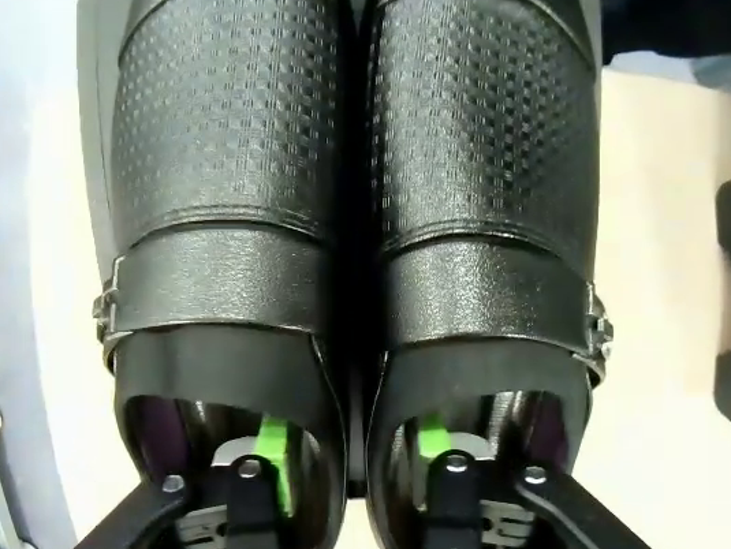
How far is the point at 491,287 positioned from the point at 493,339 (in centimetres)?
1.2

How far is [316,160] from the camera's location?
0.12 metres

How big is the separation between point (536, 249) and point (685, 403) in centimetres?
28.5

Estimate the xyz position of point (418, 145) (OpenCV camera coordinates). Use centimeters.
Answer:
(1.3, -3.1, 11.8)

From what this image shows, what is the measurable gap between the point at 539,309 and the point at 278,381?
6.1 cm

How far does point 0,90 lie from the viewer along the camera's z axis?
1093 millimetres

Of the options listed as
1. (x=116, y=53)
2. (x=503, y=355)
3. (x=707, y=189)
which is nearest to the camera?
(x=503, y=355)

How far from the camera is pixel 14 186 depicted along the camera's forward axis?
1.12m

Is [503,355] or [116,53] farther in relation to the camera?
[116,53]

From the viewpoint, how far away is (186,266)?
0.11 metres

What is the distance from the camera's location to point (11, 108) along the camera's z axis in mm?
1099

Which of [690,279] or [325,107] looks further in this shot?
[690,279]

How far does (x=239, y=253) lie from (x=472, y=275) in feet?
0.17

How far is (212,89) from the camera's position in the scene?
4.47 inches

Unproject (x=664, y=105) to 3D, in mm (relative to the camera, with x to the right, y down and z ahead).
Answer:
(208, -117, 287)

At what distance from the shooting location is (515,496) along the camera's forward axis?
100mm

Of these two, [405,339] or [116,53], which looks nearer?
[405,339]

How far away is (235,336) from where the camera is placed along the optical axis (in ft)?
0.34

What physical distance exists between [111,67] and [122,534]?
168 mm

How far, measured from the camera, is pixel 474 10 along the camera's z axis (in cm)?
11.5

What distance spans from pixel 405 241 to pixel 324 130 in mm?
35

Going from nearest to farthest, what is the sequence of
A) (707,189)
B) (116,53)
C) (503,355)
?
(503,355)
(116,53)
(707,189)

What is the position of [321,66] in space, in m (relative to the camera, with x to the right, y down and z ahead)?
(-0.011, -0.054, 0.121)
